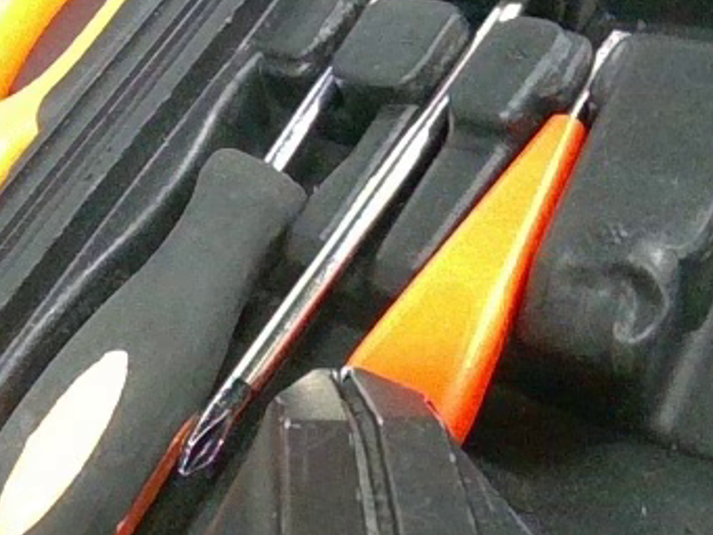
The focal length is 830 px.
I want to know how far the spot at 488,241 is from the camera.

10.6cm

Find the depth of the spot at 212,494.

11.8cm

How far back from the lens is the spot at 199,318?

11.8cm

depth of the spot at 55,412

11.2cm

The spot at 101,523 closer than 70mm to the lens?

no

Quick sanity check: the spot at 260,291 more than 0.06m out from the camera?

yes

